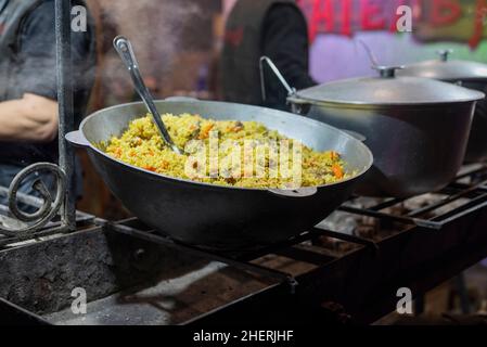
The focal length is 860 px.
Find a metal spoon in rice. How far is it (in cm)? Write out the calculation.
Pixel: (142, 88)
Endpoints: (117, 36), (178, 153)
Size in the image = sqrt((178 - 117)^2 + (153 - 36)^2) = 132 px
Physical size ≈ 25.0 cm
Depth = focal length * physical size / size in the image = 860 * 25.0 / 132 = 162.9 cm
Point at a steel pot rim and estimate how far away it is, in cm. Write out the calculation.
Pixel: (376, 106)
Endpoints: (287, 100), (485, 98)
Size in the image = sqrt((485 - 287)^2 + (100 - 98)^2) = 198 px
Physical size ≈ 44.5 cm
Depth = focal length * physical size / size in the image = 860 * 44.5 / 198 = 193.3 cm
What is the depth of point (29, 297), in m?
1.596
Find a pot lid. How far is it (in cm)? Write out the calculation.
Pixel: (387, 90)
Endpoints: (290, 99), (481, 92)
Size in the image = sqrt((481 - 290)^2 + (99 - 92)^2) = 191 px
Physical size ≈ 42.7 cm
Depth = focal length * physical size / size in the image = 860 * 42.7 / 191 = 192.3 cm
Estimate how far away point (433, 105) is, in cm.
183.5
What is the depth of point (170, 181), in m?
1.403
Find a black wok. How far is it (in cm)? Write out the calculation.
Pixel: (214, 201)
Endpoints: (68, 140), (353, 190)
Size in the image = sqrt((353 - 68)^2 + (190 - 140)^2) = 289 px
Physical size ≈ 49.6 cm
Depth = focal length * physical size / size in the image = 860 * 49.6 / 289 = 147.6 cm
